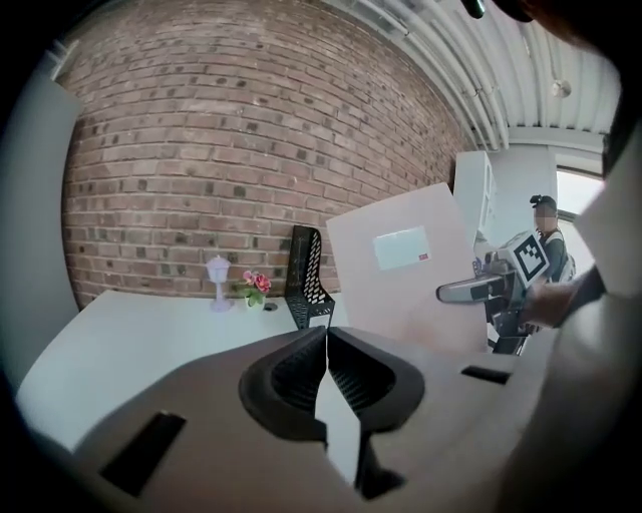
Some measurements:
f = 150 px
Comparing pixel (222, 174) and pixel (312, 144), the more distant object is pixel (312, 144).
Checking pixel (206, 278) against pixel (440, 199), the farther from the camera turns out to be pixel (206, 278).
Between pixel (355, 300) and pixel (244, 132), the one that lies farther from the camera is pixel (244, 132).
